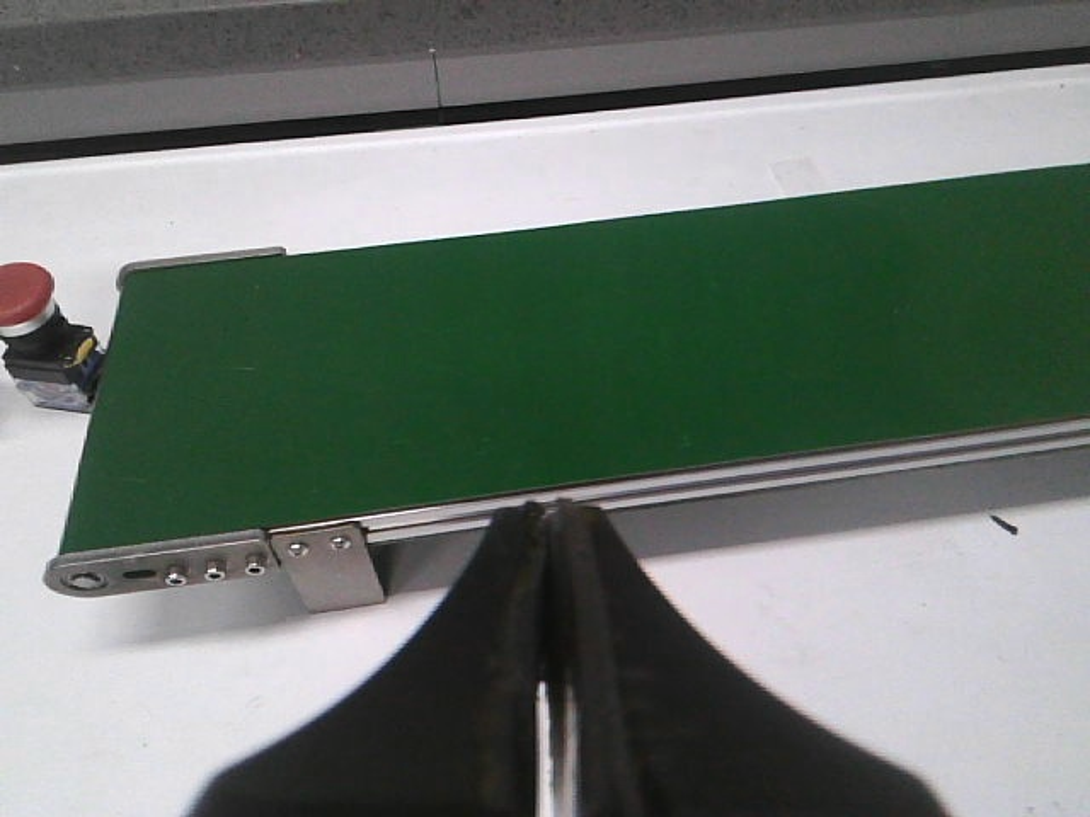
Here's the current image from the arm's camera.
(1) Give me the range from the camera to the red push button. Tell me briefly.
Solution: 38.9 centimetres from the camera.
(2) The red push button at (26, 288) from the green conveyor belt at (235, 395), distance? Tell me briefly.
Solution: Looks like 12.4 centimetres.
